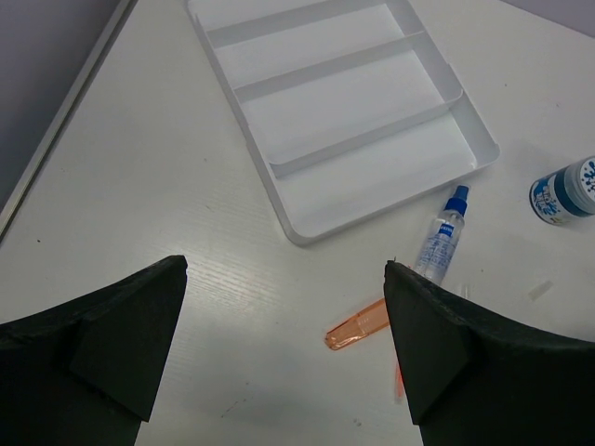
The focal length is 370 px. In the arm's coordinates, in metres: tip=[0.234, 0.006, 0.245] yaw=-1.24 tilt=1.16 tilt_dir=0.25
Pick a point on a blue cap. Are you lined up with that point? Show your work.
Blue cap: pixel (457, 203)
Spot straight below the gripper: (251, 303)
Error right in the image ≈ 0.228 m
Error up in the image ≈ 0.114 m
Image right, in the arm's axes = (cos(yaw), sin(yaw)) = (cos(-1.24), sin(-1.24)) = (0.325, -0.946)
Image up, in the arm's axes = (-sin(yaw), cos(yaw)) = (0.946, 0.325)
Move = error right × image right + error up × image up = 0.228 × (0.325, -0.946) + 0.114 × (0.946, 0.325) = (0.182, -0.179) m
Target = tip + move = (0.234, 0.006) + (0.182, -0.179) = (0.416, -0.173) m
Distance to move = √(0.182² + (-0.179)²) = 0.255 m
Lined up (within 0.02 m)? 0.255 ≥ 0.02, so no
